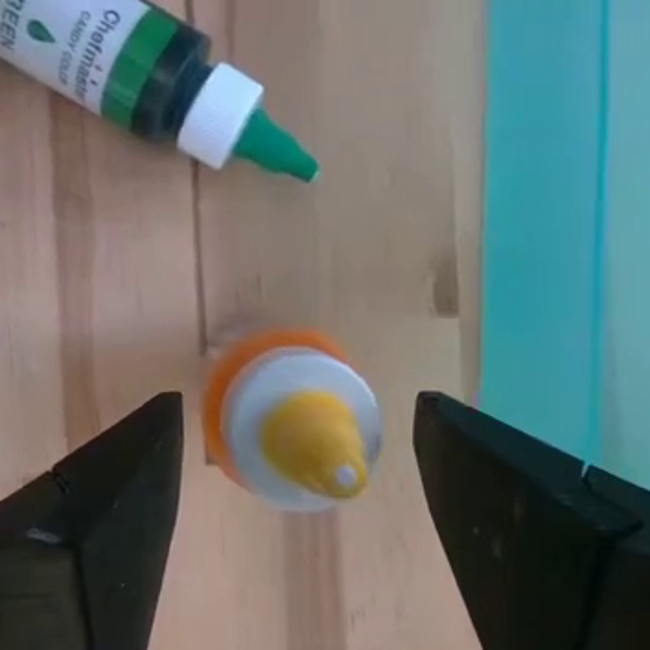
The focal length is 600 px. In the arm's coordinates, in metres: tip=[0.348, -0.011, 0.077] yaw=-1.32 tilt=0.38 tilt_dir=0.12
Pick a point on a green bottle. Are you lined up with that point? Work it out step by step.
Green bottle: pixel (111, 69)
Spot straight below the gripper: (315, 427)
Error right in the picture ≈ -0.047 m
Error up in the picture ≈ 0.087 m
Picture right, in the arm's axes = (cos(yaw), sin(yaw)) = (cos(-1.32), sin(-1.32)) = (0.248, -0.969)
Picture up, in the arm's axes = (-sin(yaw), cos(yaw)) = (0.969, 0.248)
Move = error right × picture right + error up × picture up = -0.047 × (0.248, -0.969) + 0.087 × (0.969, 0.248) = (0.073, 0.067) m
New position = tip + move = (0.348, -0.011) + (0.073, 0.067) = (0.421, 0.056) m
Length of the move = √(0.073² + 0.067²) = 0.099 m
Lined up (within 0.02 m)? 0.099 ≥ 0.02, so no
